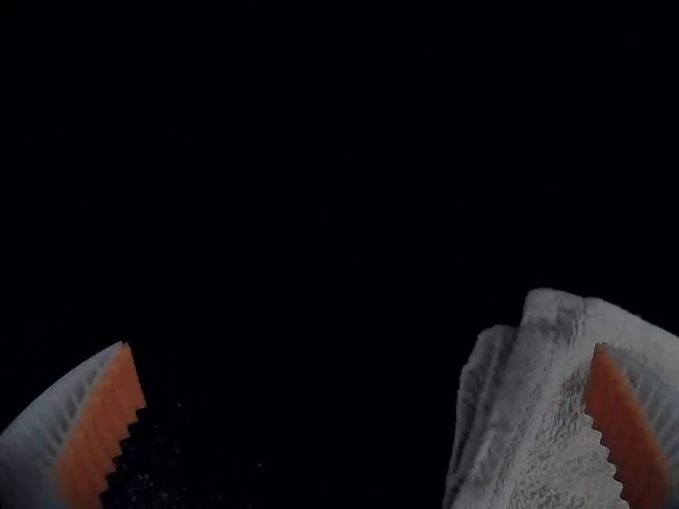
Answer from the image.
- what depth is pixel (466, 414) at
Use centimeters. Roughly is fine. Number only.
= 20
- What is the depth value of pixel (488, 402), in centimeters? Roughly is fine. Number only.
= 19
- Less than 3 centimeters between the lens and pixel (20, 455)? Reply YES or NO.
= NO.
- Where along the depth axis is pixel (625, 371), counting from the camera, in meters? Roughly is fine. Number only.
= 0.11
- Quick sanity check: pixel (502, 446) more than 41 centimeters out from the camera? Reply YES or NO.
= NO.
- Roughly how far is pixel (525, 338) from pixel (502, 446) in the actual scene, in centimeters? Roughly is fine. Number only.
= 4
